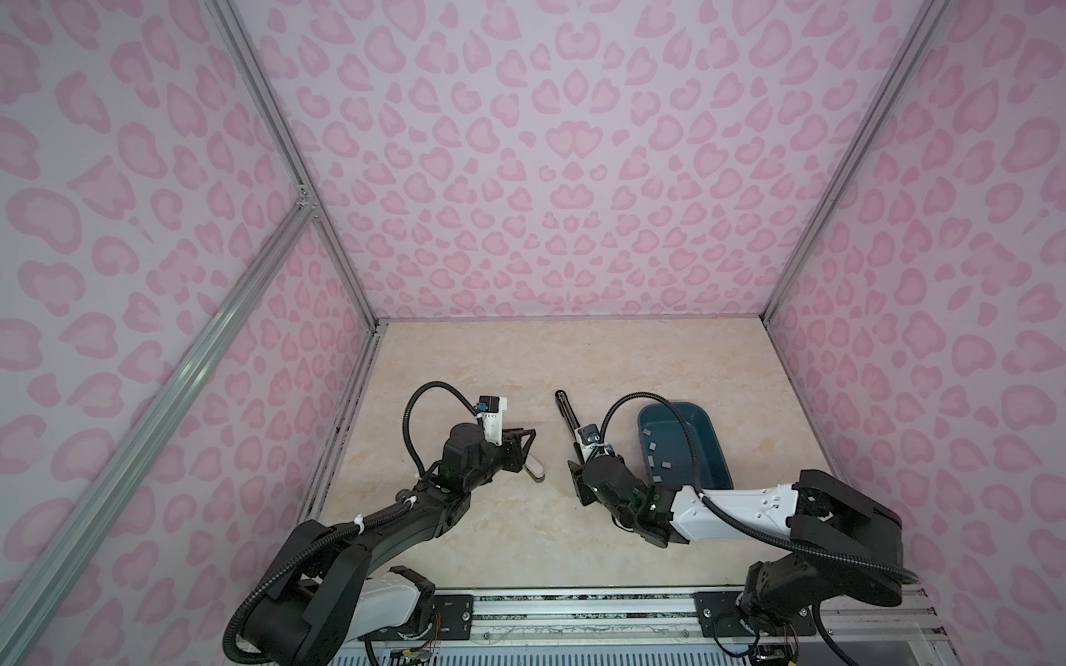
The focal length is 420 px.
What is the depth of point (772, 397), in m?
1.058
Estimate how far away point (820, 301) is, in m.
1.048
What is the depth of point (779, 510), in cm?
48.3
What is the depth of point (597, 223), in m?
1.042
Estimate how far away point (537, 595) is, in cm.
77.6
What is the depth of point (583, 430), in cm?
74.2
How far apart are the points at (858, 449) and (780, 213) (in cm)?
58.0
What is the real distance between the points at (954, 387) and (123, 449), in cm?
126.5
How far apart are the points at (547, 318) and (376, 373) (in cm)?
50.6
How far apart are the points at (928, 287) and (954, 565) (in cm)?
48.8
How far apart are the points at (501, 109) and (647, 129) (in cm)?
30.7
